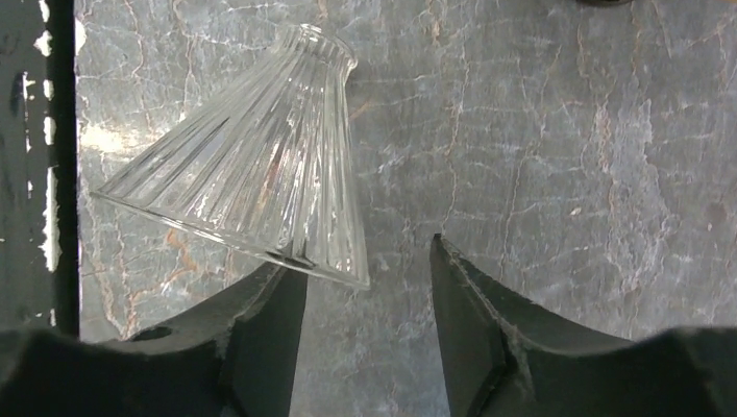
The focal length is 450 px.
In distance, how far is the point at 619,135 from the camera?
0.21 meters

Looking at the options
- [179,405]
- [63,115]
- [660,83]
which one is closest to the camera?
[179,405]

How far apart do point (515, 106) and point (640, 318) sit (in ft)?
0.44

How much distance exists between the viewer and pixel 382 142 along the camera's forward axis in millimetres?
197

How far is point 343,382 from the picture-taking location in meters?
0.23

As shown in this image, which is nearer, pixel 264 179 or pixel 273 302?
pixel 273 302

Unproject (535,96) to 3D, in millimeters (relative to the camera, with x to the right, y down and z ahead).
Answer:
(74, -50, 198)

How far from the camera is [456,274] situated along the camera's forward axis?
0.353 feet

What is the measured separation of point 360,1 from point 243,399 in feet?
0.52

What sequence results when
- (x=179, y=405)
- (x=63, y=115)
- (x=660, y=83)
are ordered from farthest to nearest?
(x=660, y=83) → (x=63, y=115) → (x=179, y=405)

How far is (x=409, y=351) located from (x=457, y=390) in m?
0.13

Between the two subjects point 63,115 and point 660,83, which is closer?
point 63,115

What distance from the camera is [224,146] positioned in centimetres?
18.9

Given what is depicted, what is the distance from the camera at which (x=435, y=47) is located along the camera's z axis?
18.8 cm

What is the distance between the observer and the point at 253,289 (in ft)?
0.32

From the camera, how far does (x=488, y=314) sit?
84 mm

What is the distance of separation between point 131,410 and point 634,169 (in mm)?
229

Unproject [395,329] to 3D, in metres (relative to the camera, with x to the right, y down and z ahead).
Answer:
(0.014, 0.060, 0.224)

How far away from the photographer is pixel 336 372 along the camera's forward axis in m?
0.23

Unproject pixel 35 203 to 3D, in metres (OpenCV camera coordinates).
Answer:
(-0.140, -0.002, 0.189)

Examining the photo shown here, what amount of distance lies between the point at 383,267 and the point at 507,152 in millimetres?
78
